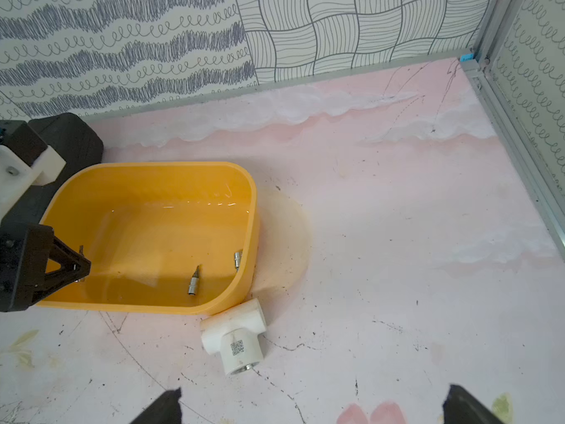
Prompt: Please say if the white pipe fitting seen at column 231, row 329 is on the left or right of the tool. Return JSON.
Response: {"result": "left"}

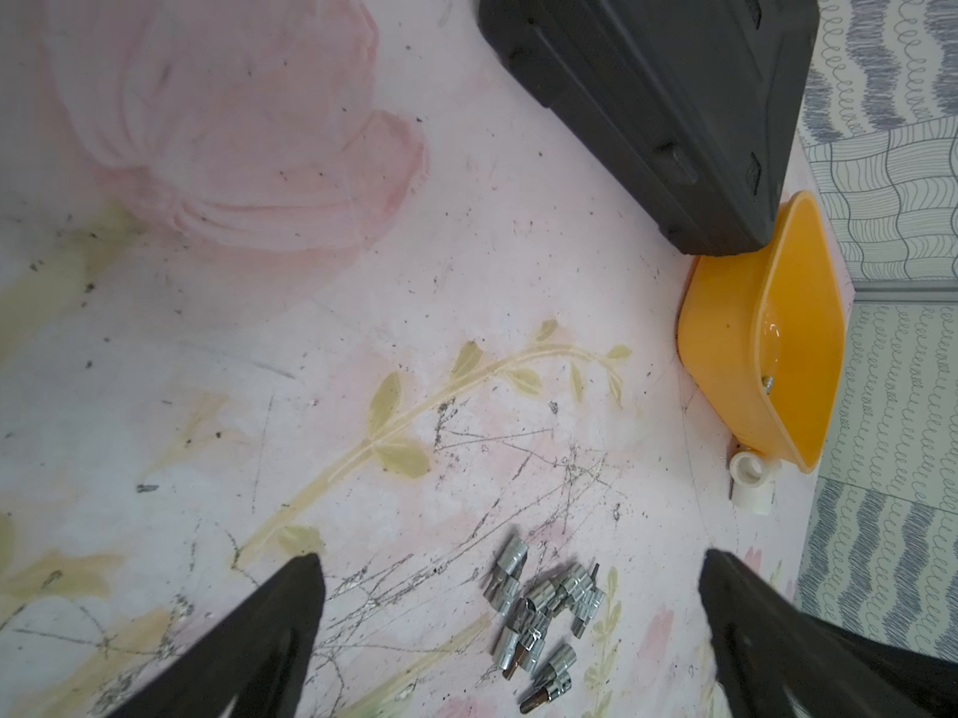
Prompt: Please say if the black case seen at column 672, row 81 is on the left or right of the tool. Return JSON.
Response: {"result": "right"}

